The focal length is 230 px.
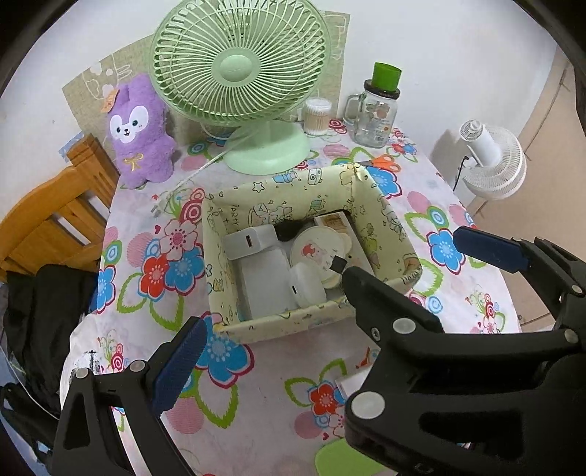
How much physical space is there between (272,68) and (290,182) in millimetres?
139

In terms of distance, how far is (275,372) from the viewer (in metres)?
0.238

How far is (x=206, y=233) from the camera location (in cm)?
21.1

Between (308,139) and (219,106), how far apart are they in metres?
0.243

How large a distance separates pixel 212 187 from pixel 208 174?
0.127 feet

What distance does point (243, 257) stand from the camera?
0.262 m

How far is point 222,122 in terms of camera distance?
261 mm

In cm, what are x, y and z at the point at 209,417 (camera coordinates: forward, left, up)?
(20.7, 10.5, -19.7)

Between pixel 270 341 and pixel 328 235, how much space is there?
147 mm

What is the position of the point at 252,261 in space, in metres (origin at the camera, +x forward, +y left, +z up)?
(0.260, 0.050, -0.007)

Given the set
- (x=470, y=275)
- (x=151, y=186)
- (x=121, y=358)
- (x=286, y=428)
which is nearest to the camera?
(x=286, y=428)

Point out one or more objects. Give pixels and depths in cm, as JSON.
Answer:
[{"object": "white charger", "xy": [253, 242], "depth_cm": 23.8}, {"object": "white oval case", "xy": [307, 286], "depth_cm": 22.6}, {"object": "pale yellow cartoon-print fabric box", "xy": [293, 325], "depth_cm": 18.9}]

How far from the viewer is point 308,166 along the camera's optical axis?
0.390m

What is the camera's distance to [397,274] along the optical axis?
0.723 ft

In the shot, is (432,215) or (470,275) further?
(432,215)

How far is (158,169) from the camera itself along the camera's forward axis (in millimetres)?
351

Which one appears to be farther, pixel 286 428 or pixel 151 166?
pixel 151 166

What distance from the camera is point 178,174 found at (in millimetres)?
385
